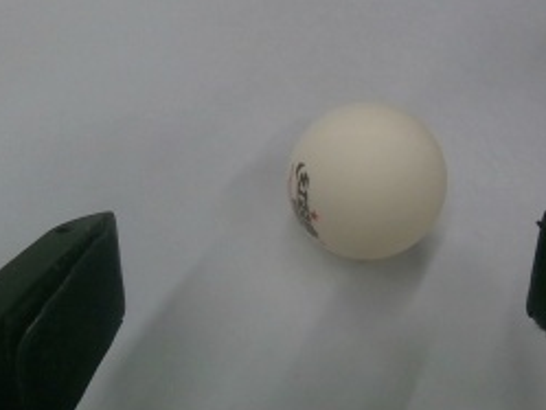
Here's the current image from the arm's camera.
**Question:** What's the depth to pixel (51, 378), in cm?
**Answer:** 6.7 centimeters

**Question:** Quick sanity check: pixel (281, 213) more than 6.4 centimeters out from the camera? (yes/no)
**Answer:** yes

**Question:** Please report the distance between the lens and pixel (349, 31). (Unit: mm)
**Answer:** 199 millimeters

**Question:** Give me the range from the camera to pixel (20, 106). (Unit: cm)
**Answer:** 15.7 centimeters

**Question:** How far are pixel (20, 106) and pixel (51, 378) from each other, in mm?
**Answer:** 118 millimeters

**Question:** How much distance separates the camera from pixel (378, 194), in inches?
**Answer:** 4.2 inches

